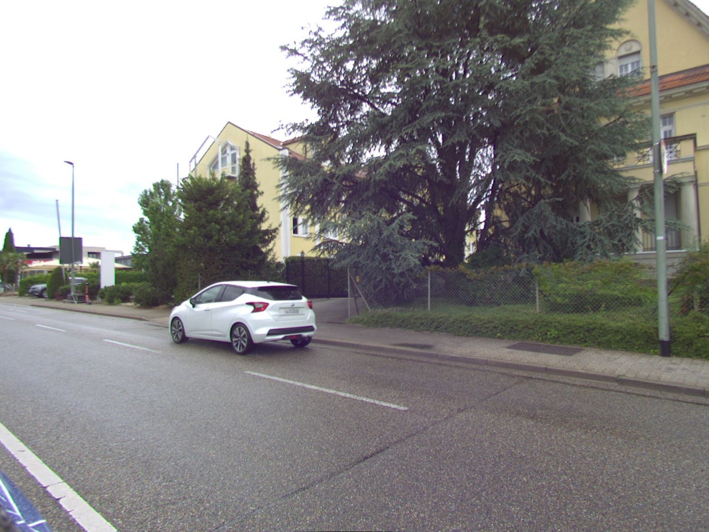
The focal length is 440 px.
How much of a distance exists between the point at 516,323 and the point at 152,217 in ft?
141

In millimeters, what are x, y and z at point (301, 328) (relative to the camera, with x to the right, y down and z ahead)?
(-940, 1084, 7854)

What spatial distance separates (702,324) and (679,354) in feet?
1.99

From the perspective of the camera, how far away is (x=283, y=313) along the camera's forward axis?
314 inches

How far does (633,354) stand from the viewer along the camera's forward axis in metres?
7.85

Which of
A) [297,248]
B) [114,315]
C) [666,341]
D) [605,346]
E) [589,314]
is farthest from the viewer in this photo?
[297,248]

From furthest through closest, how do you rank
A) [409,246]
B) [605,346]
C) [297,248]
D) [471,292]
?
[297,248] > [471,292] > [409,246] > [605,346]

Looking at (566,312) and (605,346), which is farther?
(566,312)

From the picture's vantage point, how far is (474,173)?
11.8 meters

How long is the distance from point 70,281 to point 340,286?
21.2 metres

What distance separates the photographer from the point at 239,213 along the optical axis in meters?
20.7

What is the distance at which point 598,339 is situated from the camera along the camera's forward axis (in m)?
8.59

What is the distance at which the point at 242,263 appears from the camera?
20295 mm

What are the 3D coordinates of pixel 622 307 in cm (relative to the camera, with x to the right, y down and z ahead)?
(583, 87, 966)

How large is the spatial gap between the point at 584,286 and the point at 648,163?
445 inches

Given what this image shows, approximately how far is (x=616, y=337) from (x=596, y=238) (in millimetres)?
4515

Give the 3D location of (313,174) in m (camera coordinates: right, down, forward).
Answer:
(-1.41, -3.03, 15.04)

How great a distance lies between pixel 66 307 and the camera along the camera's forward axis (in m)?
24.7

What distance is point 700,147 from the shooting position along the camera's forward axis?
60.0 feet

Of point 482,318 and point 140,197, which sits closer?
point 482,318

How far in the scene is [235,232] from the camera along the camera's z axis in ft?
64.4

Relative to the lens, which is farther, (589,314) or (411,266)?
(411,266)

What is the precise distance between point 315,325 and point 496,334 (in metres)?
4.30
